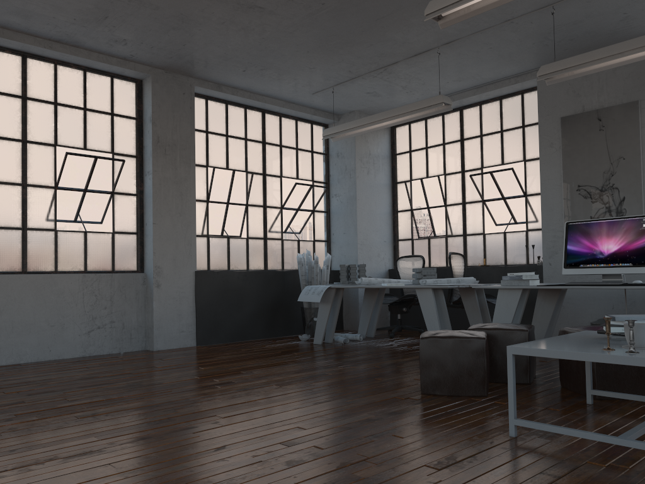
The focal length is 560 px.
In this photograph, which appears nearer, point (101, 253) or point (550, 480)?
point (550, 480)

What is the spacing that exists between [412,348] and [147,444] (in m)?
3.85

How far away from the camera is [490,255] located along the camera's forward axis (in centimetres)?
758

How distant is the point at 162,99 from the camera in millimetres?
6524

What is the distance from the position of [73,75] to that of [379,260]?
15.7ft

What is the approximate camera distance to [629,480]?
2154 mm

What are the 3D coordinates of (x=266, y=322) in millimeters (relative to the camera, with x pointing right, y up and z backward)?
(-741, -869, -7421)

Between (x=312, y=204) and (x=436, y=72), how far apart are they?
2609mm

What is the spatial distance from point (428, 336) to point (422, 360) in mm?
161

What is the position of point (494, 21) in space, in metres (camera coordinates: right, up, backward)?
(1.68, 2.30, -5.44)

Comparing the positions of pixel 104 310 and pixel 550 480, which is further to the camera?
pixel 104 310

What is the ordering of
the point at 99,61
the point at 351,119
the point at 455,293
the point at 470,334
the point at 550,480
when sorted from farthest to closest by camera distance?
the point at 351,119 → the point at 455,293 → the point at 99,61 → the point at 470,334 → the point at 550,480

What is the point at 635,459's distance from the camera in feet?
7.84

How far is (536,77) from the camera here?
22.3 feet

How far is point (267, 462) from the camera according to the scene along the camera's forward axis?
245 centimetres

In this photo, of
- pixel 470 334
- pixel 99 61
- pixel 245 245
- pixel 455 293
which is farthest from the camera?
pixel 245 245

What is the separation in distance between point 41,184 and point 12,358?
1789 millimetres

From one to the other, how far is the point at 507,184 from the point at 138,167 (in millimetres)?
4611

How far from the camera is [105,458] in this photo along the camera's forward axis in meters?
2.54

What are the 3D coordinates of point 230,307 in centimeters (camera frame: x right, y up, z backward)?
(-117, -63, -705)

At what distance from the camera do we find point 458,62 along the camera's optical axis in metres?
6.49

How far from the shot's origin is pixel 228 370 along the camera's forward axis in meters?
4.92

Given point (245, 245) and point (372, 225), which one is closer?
point (245, 245)
